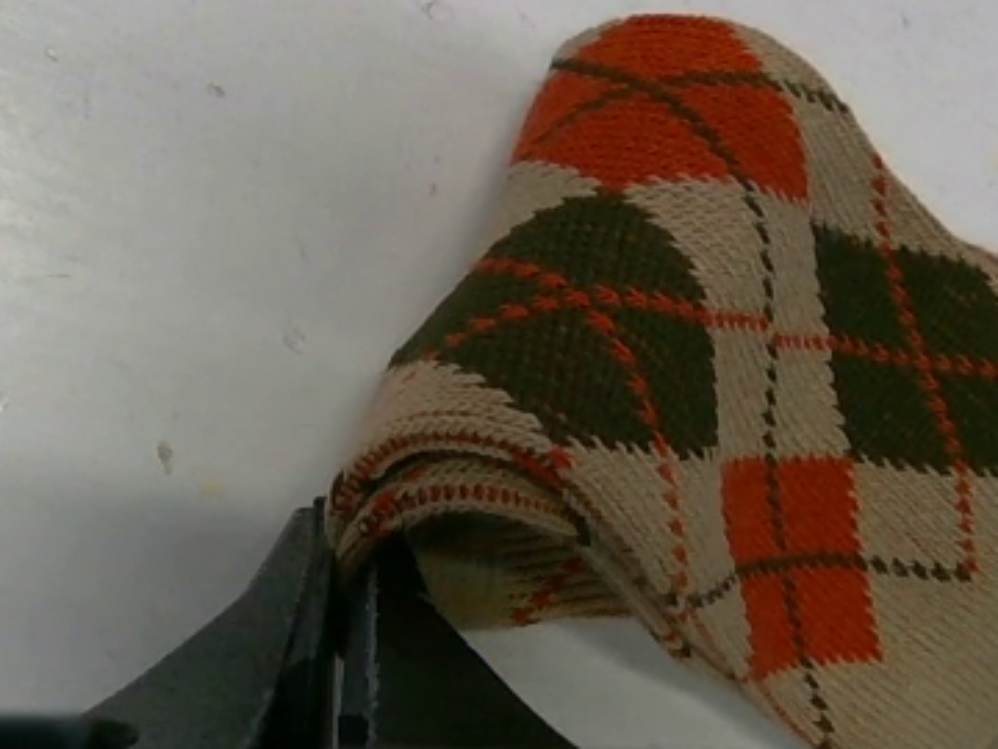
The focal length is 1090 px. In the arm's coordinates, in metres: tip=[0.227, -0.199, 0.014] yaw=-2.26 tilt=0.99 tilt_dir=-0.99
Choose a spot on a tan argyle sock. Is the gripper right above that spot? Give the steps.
Tan argyle sock: pixel (724, 400)
Where the gripper would land: (337, 535)
Offset right in the image: about 0.037 m
Offset up in the image: about 0.018 m
Image right, in the arm's axes = (cos(yaw), sin(yaw)) = (cos(-2.26), sin(-2.26)) = (-0.636, -0.772)
Image up, in the arm's axes = (-sin(yaw), cos(yaw)) = (0.772, -0.636)
Move = offset right * image right + offset up * image up = 0.037 * (-0.636, -0.772) + 0.018 * (0.772, -0.636) = (-0.010, -0.040) m
Target = tip + move = (0.227, -0.199) + (-0.010, -0.040) = (0.217, -0.239) m
Length of the move = sqrt((-0.010)^2 + (-0.040)^2) = 0.041 m
Lined up (within 0.02 m)? 0.041 >= 0.02, so no
